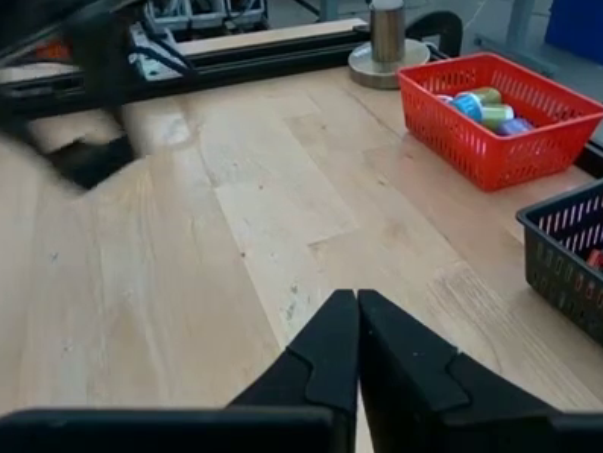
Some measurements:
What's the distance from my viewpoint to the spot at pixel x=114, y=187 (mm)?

419 mm.

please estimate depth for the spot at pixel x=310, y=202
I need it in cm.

39.4 cm.

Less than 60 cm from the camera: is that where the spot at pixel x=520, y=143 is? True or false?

True.

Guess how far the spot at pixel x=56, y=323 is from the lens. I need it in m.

0.303 m.

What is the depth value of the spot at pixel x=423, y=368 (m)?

0.069 m.

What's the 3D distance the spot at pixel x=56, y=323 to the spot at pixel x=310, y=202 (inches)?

7.8 in.

